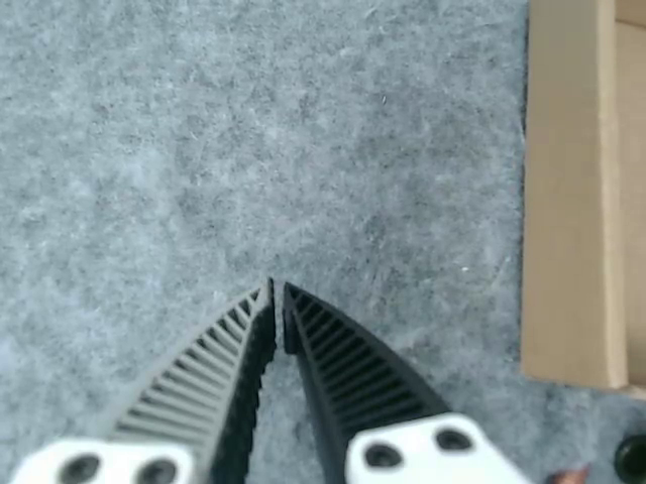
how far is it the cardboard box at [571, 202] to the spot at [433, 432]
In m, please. around 0.098 m
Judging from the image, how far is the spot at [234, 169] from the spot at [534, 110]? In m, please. around 0.114 m
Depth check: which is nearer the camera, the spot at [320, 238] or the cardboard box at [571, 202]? the cardboard box at [571, 202]
